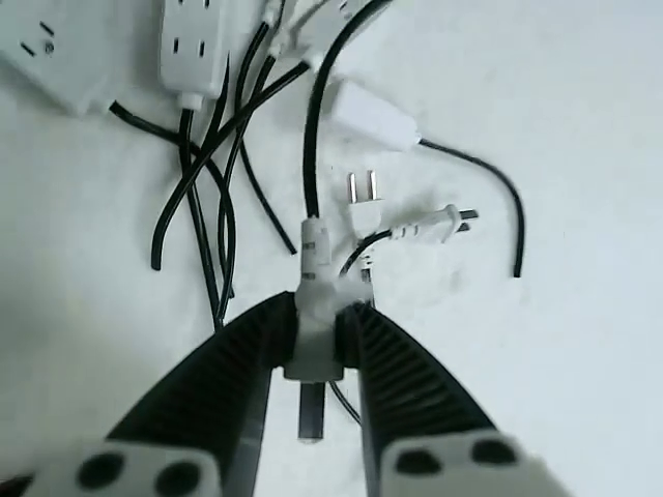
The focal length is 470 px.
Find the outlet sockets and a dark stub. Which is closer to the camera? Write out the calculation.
Outlet sockets: pixel (198, 40), depth ~ 22.0 cm
Dark stub: pixel (309, 413), depth ~ 13.3 cm
Comparison: 13.3 < 22.0
Closer to the camera: dark stub
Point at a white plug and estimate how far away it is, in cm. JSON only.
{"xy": [315, 311], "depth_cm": 13.2}
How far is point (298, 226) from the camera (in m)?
0.254
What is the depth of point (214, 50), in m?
0.221
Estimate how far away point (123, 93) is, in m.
0.227
